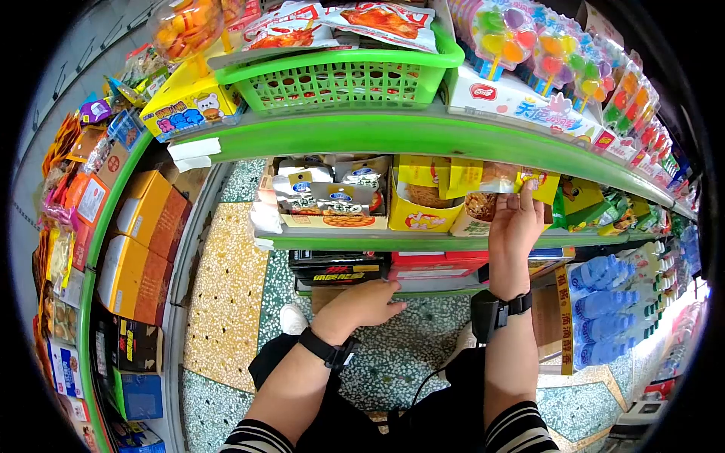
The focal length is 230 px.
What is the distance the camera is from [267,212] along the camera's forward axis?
0.396 m

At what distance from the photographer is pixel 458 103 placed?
0.167 m

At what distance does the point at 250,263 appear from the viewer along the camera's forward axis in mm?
886

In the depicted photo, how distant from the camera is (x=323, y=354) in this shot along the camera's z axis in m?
0.271

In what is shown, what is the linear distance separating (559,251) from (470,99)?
1.773 feet

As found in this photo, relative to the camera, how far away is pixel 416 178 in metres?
0.343

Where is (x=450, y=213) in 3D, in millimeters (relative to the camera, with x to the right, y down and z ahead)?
(140, -21, 346)

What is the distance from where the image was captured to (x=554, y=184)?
25.4 cm

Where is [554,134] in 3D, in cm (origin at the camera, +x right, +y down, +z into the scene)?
(20.4, -9.7, 16.8)

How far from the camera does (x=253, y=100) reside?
0.163 m

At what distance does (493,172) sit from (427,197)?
0.118 m

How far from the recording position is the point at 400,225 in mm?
405

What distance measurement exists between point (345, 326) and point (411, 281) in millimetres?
444

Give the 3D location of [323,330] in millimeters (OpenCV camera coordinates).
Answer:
(-51, 137, 283)

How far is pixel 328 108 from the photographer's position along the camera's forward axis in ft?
0.583

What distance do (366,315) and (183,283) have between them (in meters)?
0.870

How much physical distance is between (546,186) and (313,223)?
40.0cm
